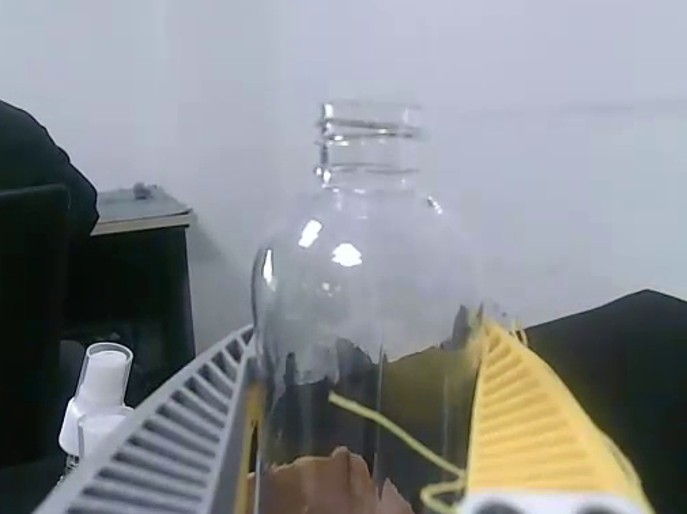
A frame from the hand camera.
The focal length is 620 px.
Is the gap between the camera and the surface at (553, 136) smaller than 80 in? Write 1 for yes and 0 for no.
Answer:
1
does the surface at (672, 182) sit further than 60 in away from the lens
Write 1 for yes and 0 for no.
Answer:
0
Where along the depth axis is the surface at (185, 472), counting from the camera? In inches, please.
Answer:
3.5 in
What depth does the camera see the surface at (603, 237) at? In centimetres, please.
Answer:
74.4 cm
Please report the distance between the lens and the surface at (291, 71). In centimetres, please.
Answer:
128.9 cm
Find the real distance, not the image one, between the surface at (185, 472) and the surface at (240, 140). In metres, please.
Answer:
1.463 m
